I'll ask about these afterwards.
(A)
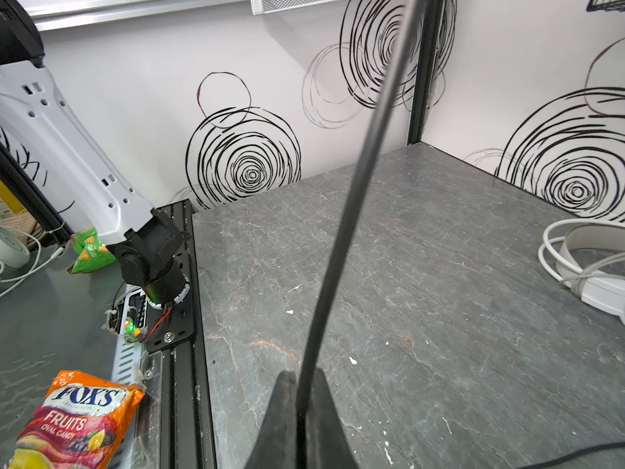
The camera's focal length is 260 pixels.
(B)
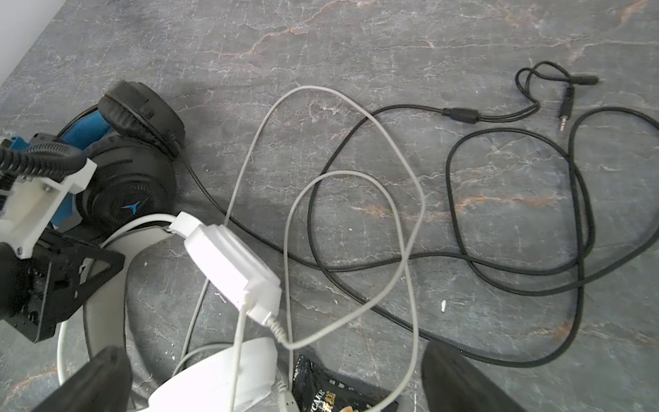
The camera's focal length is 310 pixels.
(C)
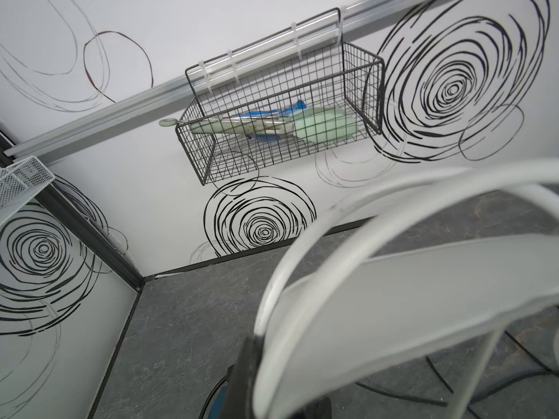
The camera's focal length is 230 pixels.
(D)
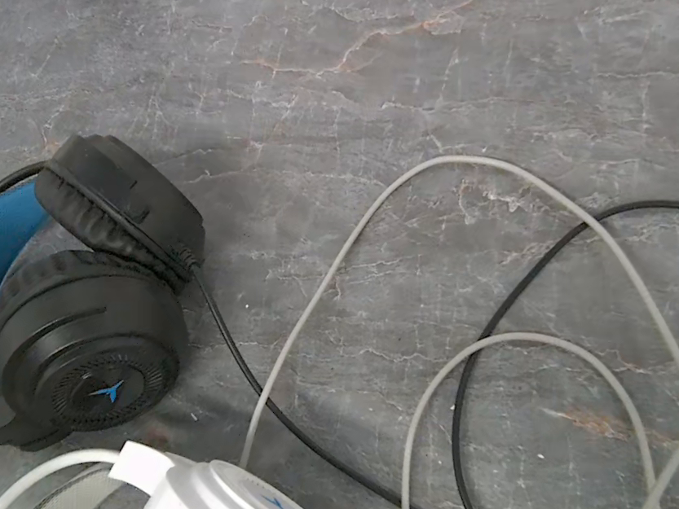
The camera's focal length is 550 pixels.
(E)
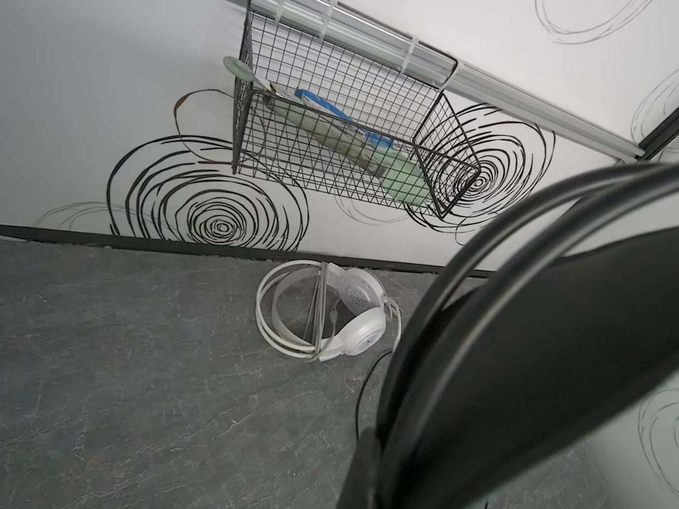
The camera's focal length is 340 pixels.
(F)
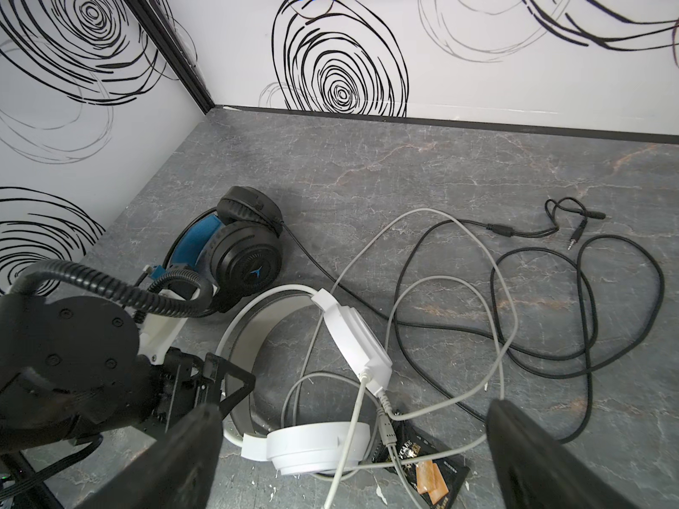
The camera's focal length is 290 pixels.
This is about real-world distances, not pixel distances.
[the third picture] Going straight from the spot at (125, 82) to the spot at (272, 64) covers 28 centimeters.
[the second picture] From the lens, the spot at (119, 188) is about 28 centimeters away.
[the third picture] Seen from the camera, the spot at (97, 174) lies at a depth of 53 centimeters.
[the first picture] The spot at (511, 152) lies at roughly 65 centimeters from the camera.
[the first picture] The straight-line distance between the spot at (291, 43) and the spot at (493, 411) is 72 centimeters.
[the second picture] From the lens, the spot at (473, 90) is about 36 centimeters away.
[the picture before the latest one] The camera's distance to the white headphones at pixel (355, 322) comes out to 56 centimeters.
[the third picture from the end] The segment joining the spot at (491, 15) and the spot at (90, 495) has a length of 39 centimeters.
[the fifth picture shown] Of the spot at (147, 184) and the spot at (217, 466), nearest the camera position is the spot at (217, 466).
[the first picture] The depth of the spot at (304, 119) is 71 centimeters.
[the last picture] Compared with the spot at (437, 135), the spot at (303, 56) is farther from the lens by 9 centimeters.
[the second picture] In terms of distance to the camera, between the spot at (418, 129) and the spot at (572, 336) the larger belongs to the spot at (418, 129).
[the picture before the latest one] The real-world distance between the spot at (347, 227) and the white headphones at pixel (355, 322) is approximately 23 centimeters.
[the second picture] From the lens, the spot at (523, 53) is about 37 centimeters away.
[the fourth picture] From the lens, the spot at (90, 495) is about 29 centimeters away.
